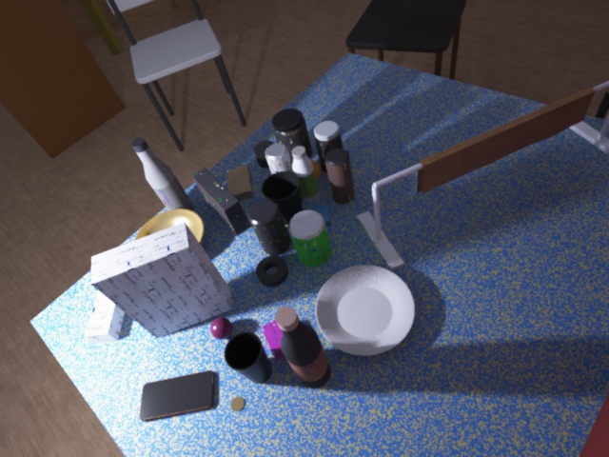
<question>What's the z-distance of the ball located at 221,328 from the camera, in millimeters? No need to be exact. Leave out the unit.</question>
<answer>776</answer>
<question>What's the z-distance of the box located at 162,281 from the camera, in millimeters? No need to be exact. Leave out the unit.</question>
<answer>709</answer>
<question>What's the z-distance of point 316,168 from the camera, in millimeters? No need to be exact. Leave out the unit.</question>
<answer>986</answer>
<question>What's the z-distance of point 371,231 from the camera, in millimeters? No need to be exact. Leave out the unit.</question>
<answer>880</answer>
